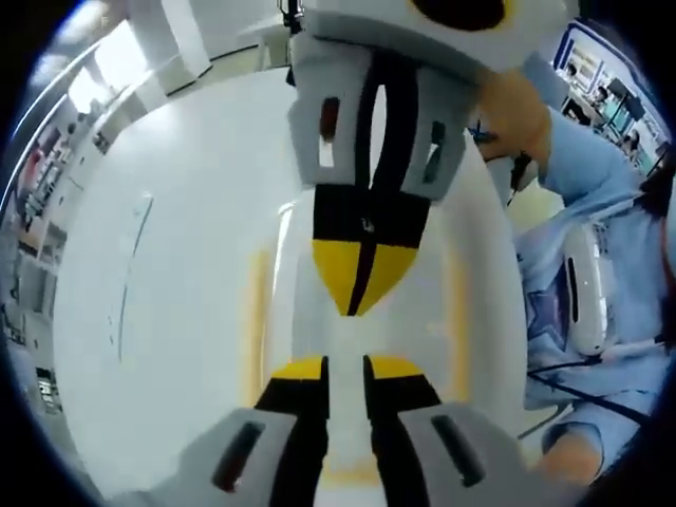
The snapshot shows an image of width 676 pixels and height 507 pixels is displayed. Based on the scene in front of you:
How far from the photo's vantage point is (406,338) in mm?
199

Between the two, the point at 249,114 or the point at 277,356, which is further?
the point at 249,114

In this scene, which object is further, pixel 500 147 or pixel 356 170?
pixel 500 147

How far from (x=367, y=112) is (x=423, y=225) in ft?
0.176

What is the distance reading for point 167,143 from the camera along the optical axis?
355 millimetres

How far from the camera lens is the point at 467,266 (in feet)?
0.731

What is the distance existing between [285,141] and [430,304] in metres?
0.304

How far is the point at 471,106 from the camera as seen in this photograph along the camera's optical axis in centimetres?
6.9

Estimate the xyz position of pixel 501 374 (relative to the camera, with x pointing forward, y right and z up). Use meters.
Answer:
(0.174, 0.176, -0.135)

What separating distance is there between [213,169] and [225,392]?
318mm

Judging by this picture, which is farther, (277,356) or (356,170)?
(277,356)

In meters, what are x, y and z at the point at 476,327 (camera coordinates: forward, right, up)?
(0.197, 0.142, -0.080)

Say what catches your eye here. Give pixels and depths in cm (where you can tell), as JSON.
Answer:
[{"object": "light blue sleeve", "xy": [597, 190]}, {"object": "white table", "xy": [181, 264], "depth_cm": 23.8}, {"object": "clear storage box", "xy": [295, 276]}]

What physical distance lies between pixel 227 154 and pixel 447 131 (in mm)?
349

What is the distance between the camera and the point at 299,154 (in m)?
0.076

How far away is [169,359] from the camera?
0.625 feet

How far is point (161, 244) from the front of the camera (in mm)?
251

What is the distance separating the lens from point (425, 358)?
0.624 feet
